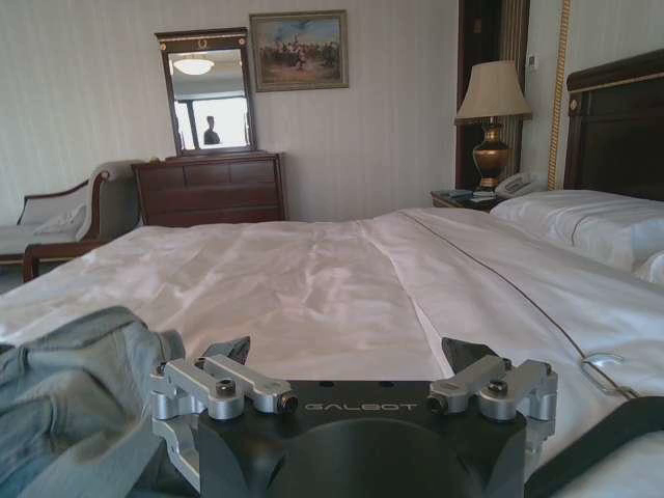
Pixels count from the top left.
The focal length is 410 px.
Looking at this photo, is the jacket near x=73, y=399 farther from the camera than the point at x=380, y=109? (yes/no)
No.
